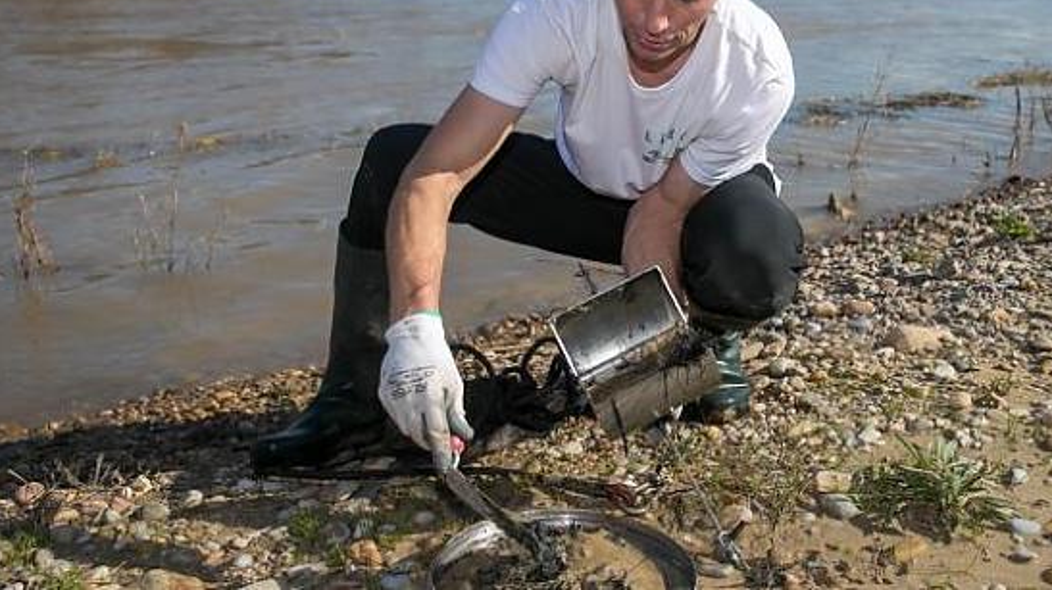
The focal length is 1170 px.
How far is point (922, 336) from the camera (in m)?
3.617
